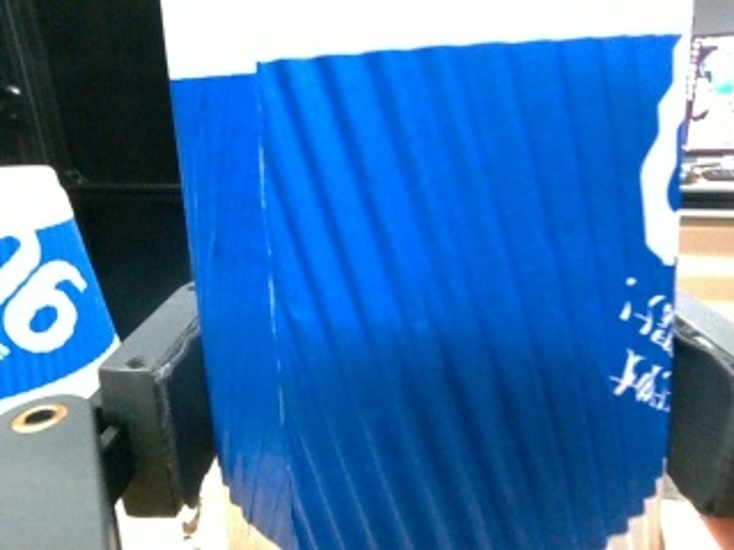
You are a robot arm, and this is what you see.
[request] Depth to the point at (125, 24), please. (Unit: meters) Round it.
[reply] approx. 1.14 meters
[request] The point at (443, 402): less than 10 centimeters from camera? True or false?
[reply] true
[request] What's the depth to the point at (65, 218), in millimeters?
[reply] approx. 179 millimeters
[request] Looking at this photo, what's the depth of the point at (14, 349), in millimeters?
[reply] approx. 165 millimeters
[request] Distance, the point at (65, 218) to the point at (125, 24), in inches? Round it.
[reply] approx. 47 inches
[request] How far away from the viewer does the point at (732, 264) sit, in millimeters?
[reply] approx. 1299 millimeters
